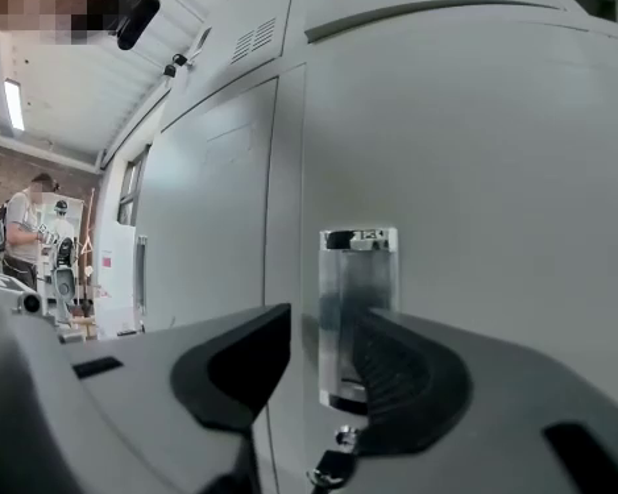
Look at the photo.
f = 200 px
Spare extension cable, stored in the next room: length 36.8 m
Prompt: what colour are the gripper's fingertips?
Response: black

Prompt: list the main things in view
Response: gripper jaws, large cabinet, metal handle recess, person, ceiling light, window

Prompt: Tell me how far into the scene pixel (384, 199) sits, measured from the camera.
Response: 10.2 cm

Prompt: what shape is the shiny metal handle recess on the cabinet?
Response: tall upright rectangle

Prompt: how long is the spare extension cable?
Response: The spare extension cable is 36.8 m long.

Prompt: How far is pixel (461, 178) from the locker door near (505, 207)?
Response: 2.7 cm

